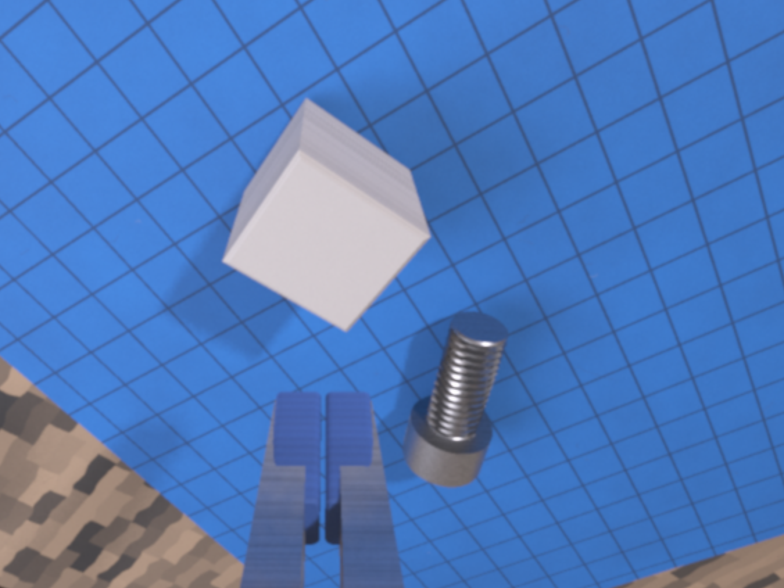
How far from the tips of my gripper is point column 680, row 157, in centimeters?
14.5 cm
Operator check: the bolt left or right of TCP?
right
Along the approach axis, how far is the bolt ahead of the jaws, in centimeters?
6.7 cm
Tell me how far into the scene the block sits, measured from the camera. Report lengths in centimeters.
14.1 cm
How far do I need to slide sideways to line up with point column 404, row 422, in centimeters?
right by 3.3 cm
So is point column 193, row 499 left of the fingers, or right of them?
left
